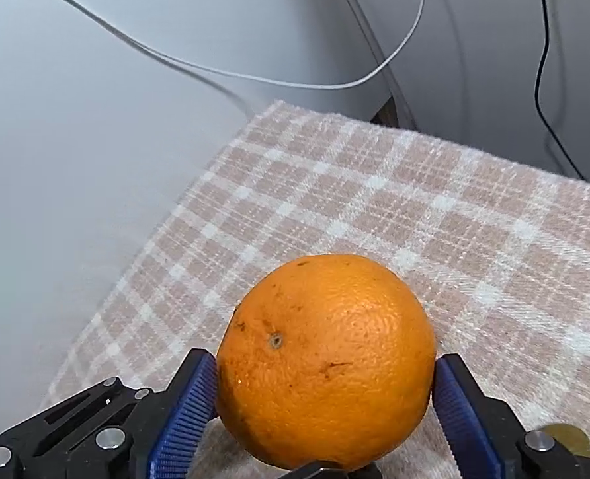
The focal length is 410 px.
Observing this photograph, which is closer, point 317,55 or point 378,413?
point 378,413

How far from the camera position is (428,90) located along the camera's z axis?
0.449 m

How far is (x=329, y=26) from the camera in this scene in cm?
39.6

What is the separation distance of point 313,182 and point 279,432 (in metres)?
0.195

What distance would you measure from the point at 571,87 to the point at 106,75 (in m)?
0.406

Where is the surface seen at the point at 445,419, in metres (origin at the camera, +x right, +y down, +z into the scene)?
(0.040, 0.049, 0.098)

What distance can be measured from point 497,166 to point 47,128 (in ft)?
1.001

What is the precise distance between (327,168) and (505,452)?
227 millimetres

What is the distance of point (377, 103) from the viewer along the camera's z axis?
484mm

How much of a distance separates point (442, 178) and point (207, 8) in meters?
0.247

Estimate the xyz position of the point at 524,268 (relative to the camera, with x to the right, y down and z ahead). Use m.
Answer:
(0.106, 0.013, 0.166)

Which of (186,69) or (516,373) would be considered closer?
(516,373)

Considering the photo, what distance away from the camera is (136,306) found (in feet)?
0.965

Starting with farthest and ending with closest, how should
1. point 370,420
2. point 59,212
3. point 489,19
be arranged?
1. point 489,19
2. point 59,212
3. point 370,420

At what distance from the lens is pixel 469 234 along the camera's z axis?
190 millimetres

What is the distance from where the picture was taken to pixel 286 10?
0.357 m

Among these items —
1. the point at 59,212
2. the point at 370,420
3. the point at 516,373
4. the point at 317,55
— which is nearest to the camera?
the point at 370,420

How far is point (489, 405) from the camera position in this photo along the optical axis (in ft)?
0.275

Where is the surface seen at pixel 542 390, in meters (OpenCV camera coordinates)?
(0.099, 0.060, 0.134)

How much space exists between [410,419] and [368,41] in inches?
17.37

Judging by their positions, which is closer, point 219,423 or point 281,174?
point 219,423

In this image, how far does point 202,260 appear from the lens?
28.4 centimetres

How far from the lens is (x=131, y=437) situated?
2.93 inches
